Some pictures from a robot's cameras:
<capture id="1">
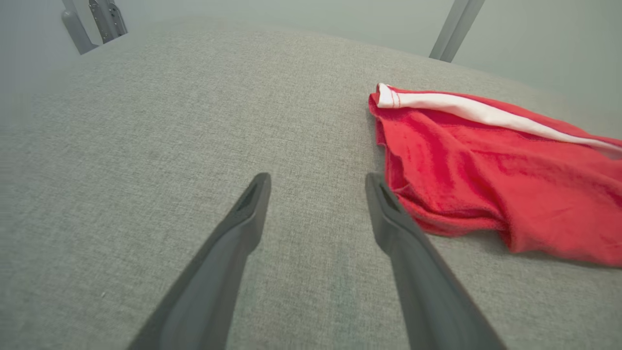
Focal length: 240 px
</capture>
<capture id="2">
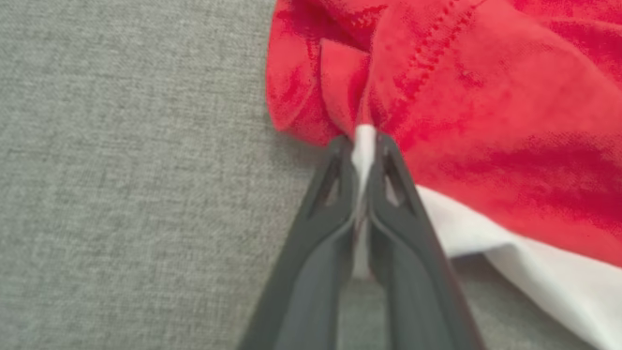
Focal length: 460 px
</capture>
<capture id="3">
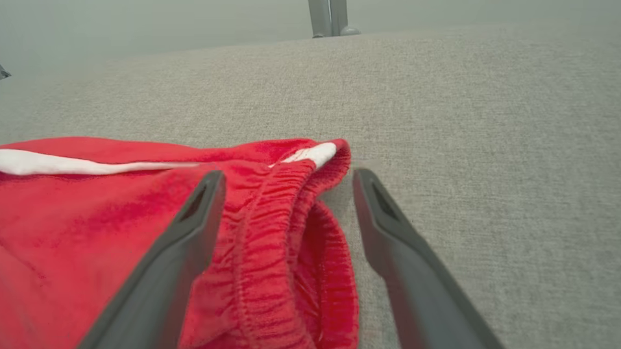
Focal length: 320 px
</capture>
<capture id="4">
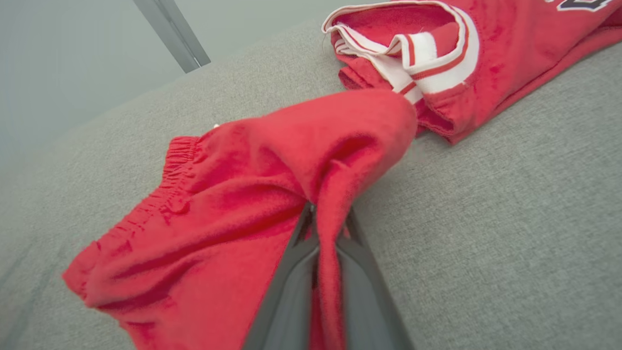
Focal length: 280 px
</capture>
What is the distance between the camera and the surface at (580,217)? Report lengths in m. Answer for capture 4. Roughly 0.118 m.
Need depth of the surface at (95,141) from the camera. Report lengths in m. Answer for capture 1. Roughly 0.167 m.
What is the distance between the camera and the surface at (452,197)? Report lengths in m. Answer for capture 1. Roughly 0.142 m.
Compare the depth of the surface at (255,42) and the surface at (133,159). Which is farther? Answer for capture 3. The surface at (255,42).
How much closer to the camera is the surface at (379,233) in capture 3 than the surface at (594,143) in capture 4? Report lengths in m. 0.050 m.
